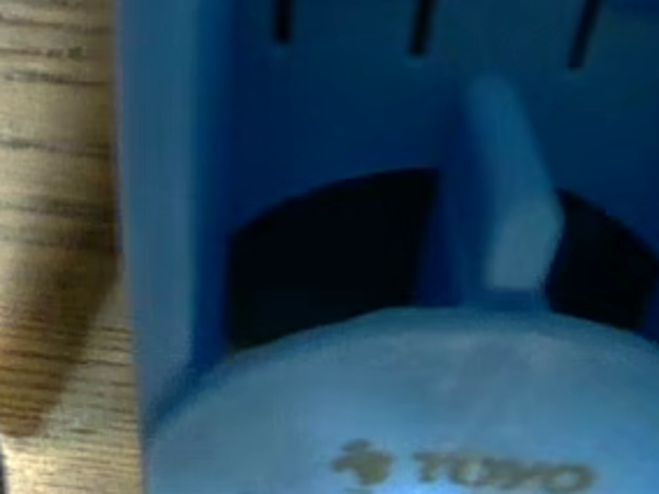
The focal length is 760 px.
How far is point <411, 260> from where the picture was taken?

Estimated at 6.5 cm.

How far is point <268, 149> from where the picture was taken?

Estimated at 5.9 cm.

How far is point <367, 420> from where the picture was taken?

Estimated at 5.4 cm.

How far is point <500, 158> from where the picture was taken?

Estimated at 4.9 cm.

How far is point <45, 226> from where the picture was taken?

Estimated at 7.9 cm.

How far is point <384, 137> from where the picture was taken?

Estimated at 5.8 cm.

